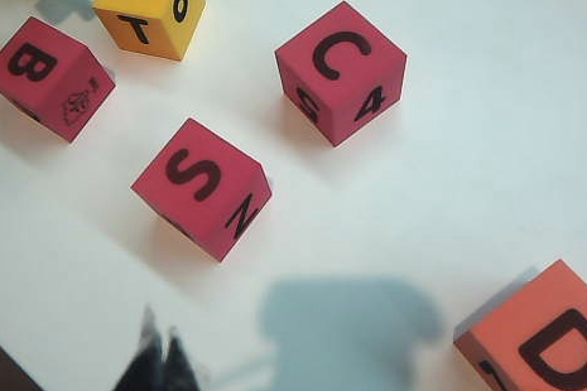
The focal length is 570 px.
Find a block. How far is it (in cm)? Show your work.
Pixel: (340, 66)
Endpoints: (309, 26), (376, 115)
Size in pixels = sqrt((376 - 309)^2 + (115 - 26)^2) = 111 px
Physical size ≈ 6.6 cm
Depth = focal length * physical size / size in pixels = 570 * 6.6 / 111 = 33.9 cm
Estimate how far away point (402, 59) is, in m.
0.305
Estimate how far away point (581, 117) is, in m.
0.321
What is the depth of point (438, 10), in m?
0.369
